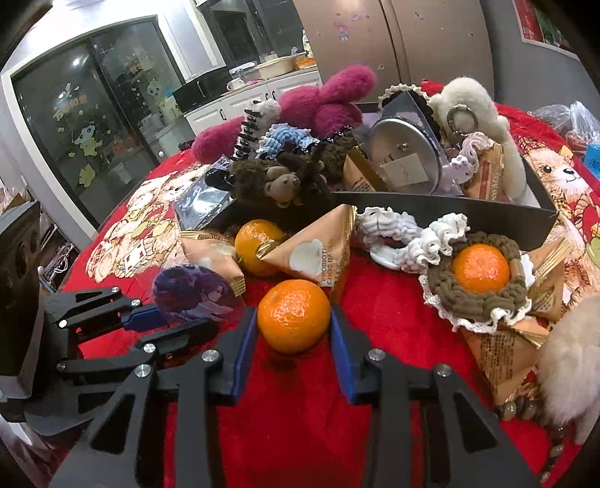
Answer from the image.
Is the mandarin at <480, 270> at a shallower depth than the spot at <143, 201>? yes
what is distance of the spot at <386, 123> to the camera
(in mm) ~113 mm
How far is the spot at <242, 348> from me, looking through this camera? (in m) ~0.085 m
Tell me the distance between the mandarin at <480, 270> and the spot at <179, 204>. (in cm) ~23.6 cm
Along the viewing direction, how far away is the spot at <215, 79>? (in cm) ~143.3 cm
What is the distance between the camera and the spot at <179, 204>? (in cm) ~19.7 cm
